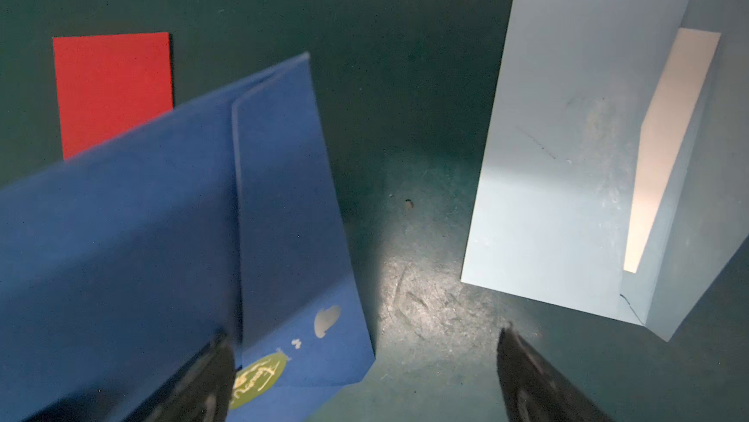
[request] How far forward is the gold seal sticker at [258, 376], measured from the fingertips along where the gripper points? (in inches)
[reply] 0.5 inches
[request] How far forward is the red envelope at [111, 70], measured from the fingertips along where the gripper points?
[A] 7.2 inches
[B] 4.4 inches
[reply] A
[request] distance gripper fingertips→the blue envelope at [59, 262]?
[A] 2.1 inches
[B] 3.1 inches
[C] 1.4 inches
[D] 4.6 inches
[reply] B
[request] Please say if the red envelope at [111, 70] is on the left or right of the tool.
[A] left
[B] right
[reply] A
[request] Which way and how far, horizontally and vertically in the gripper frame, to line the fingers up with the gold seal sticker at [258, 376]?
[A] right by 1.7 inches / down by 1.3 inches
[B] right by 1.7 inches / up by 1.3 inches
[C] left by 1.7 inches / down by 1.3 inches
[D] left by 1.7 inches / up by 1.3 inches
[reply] C
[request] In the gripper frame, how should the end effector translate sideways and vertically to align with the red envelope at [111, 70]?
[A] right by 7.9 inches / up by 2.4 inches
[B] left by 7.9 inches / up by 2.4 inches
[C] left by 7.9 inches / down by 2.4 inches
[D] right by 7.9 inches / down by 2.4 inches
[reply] B
